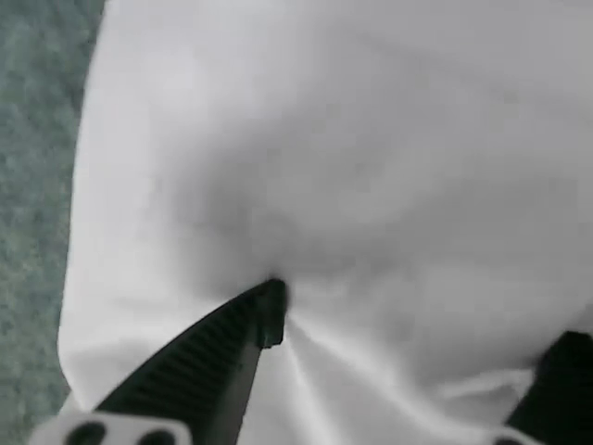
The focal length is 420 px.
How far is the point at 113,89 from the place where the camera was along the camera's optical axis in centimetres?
11.6

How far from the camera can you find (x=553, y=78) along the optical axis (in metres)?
0.10

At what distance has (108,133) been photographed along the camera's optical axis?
0.12 m

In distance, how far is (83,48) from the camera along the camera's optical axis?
11.2cm

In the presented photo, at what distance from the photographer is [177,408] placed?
0.08 meters

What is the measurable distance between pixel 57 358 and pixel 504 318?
0.14 metres

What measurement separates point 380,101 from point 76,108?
0.275 feet

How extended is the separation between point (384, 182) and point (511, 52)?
4.0cm

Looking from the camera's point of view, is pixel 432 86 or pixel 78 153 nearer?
pixel 432 86

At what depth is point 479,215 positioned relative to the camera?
0.350ft

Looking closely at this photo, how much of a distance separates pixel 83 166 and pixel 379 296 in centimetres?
9.4

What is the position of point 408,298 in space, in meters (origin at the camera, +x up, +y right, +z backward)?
(-0.020, 0.027, -0.112)

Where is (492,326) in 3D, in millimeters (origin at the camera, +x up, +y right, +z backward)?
(-27, 48, -107)

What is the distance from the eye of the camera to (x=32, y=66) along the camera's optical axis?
116 mm

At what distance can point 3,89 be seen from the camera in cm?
11.9

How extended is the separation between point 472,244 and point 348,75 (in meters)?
0.05

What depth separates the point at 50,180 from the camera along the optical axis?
12.3 cm

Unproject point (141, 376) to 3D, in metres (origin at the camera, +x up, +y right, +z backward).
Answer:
(-0.032, -0.034, -0.087)

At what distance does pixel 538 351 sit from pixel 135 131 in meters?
0.12
